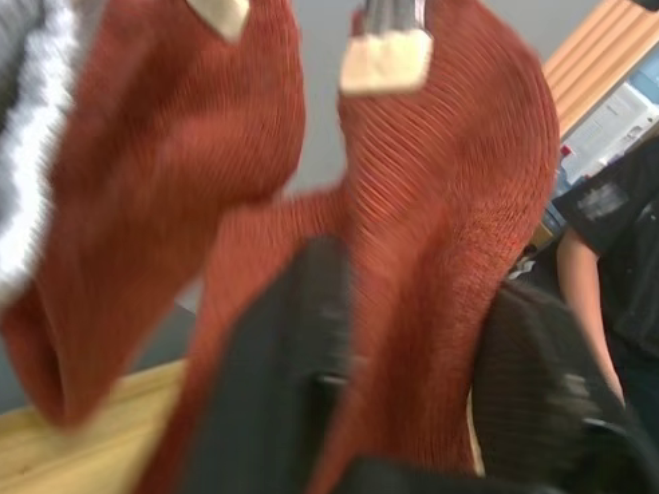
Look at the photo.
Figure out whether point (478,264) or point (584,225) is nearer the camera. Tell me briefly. Point (478,264) is closer.
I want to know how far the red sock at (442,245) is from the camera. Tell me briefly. Close to 9.3 cm.
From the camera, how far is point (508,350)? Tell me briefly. Maybe 7.8 cm.
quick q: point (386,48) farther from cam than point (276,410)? Yes.
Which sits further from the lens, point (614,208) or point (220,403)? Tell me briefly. It's point (614,208).
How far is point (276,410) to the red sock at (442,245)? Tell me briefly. Approximately 4.5 cm.
